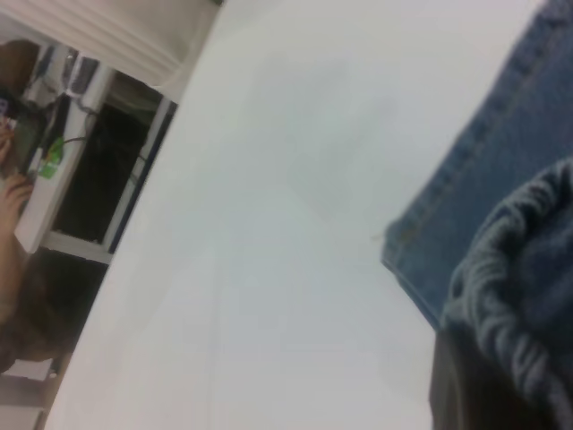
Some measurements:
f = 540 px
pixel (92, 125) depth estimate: 1414 millimeters
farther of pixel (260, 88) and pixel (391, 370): Pixel (260, 88)
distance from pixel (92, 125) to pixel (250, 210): 1074 millimeters
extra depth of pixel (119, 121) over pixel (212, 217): 1001 millimeters
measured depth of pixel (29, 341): 1683 millimeters
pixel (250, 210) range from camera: 471 millimeters
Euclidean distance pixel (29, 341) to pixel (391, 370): 1629 millimeters
